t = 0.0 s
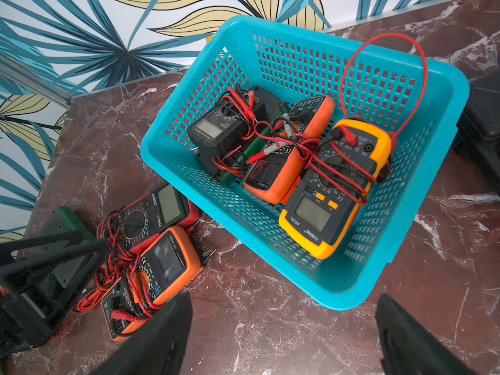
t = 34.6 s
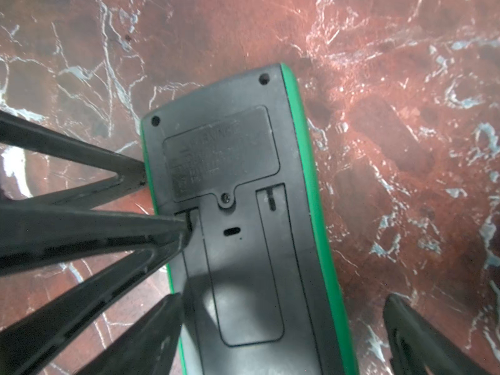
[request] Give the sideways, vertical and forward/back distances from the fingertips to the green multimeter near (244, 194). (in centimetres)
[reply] 1.7 centimetres to the left, 4.1 centimetres up, 2.1 centimetres forward.
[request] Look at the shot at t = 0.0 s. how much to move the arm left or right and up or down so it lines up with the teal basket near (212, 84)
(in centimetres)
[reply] 11.7 centimetres to the left, 7.0 centimetres up.
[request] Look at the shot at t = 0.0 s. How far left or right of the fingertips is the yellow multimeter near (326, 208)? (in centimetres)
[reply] 4.8 centimetres to the right.
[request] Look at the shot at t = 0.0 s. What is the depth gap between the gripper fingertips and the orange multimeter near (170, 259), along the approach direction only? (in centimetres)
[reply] 17.4 centimetres.
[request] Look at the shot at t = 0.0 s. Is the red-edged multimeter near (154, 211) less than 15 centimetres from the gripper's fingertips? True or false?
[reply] False.
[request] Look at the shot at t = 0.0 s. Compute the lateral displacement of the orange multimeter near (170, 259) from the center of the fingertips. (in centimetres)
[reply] 16.6 centimetres to the left.
